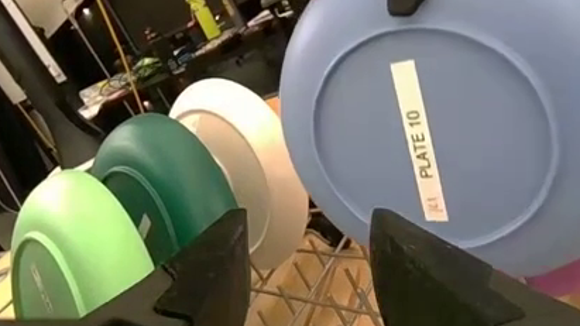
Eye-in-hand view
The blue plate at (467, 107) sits 0.224 metres from the camera.
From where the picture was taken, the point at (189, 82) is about 2.107 metres away.
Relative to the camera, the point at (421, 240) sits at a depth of 0.089 metres.
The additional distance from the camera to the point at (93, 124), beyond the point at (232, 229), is 1.900 metres.
